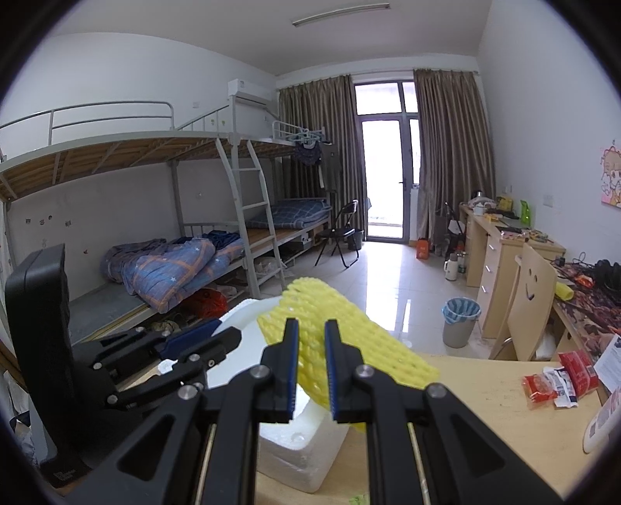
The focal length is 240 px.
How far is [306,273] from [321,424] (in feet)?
8.389

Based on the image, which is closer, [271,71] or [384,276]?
[384,276]

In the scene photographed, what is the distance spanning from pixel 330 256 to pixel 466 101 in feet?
9.956

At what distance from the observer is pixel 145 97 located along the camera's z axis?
1573 millimetres

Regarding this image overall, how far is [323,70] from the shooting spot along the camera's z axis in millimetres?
2937

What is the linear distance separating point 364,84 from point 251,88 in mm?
1746

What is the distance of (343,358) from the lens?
0.286ft

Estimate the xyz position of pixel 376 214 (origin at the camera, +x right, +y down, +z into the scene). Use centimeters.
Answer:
(102.7, -79.8, 360.5)

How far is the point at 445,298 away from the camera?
6.322 feet

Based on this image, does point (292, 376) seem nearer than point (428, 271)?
Yes

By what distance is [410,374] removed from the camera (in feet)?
0.358

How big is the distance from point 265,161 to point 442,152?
8.833 ft

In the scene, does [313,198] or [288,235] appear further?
[313,198]

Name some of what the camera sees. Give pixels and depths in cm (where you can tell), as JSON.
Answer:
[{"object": "yellow foam net", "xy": [362, 327]}, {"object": "counter", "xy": [485, 396], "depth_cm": 27.3}]

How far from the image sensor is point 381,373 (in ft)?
0.242

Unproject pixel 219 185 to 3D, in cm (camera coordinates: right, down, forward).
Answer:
(-118.8, -103.5, 282.9)

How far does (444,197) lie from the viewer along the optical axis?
2818mm

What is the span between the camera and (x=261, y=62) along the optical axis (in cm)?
269.6
